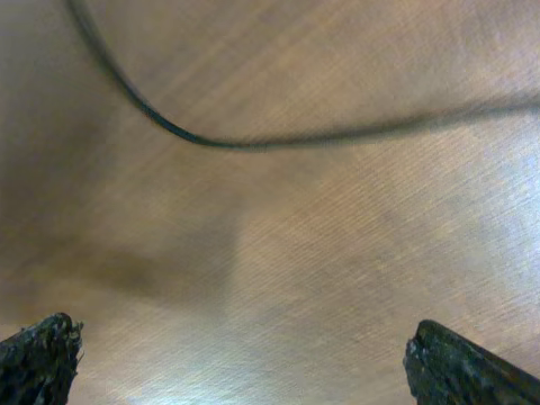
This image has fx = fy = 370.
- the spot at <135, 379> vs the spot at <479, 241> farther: The spot at <135, 379>.
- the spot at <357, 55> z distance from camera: 19.0 cm.
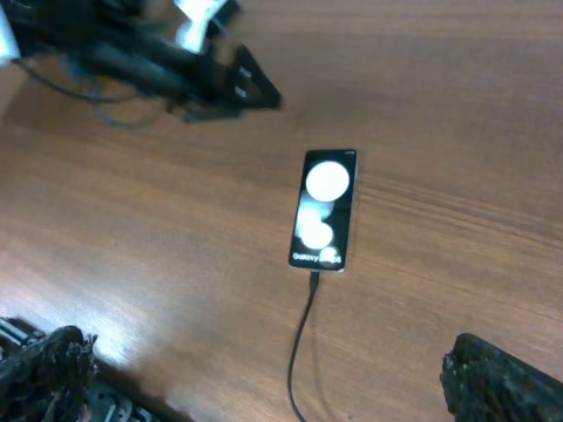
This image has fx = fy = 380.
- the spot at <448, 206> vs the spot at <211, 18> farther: The spot at <448, 206>.
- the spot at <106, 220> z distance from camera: 60.0 cm.
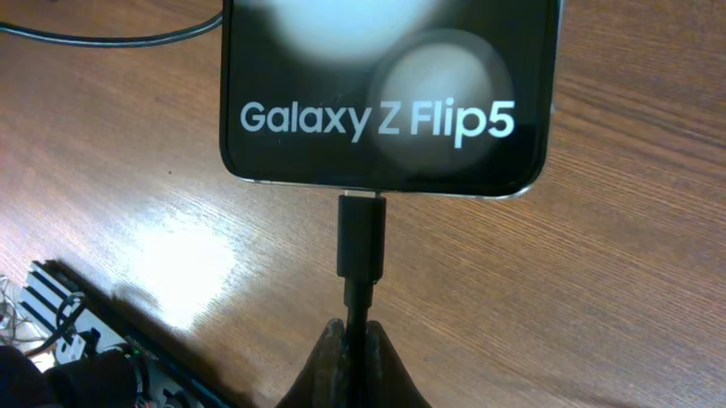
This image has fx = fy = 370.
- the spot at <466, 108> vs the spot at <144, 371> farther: The spot at <144, 371>.
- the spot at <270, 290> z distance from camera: 33.2 cm.
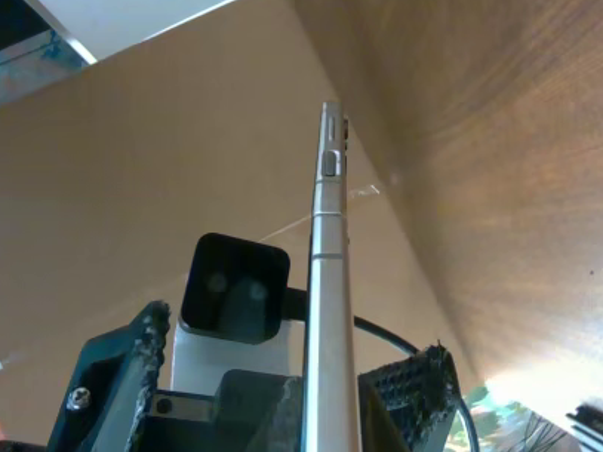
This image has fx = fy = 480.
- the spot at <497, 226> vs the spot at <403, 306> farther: The spot at <403, 306>.
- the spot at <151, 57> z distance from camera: 89.7 cm.
